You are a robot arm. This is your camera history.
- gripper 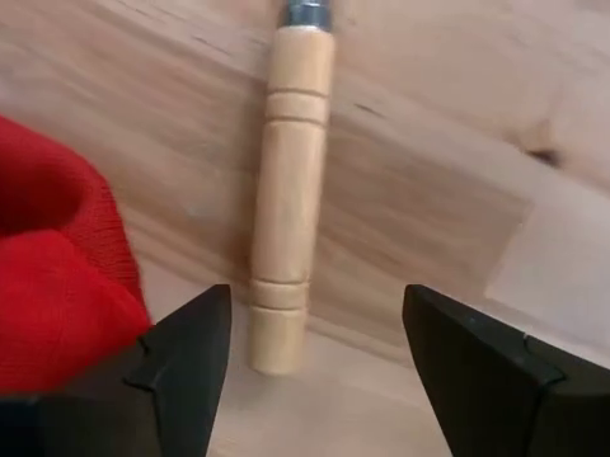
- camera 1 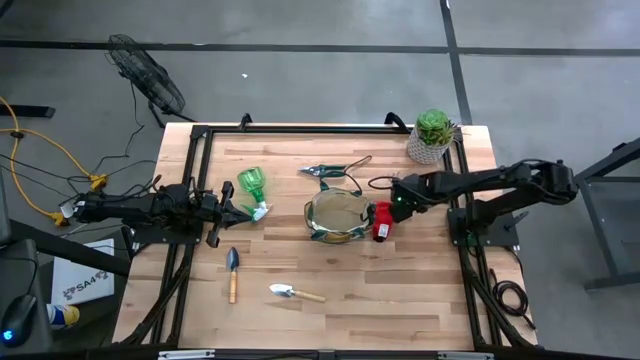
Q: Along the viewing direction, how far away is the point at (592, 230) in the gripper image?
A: 142 mm
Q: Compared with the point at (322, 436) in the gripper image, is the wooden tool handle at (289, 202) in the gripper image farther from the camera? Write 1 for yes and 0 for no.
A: 0
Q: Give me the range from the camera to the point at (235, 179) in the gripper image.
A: 126 mm
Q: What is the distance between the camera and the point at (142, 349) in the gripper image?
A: 67 mm
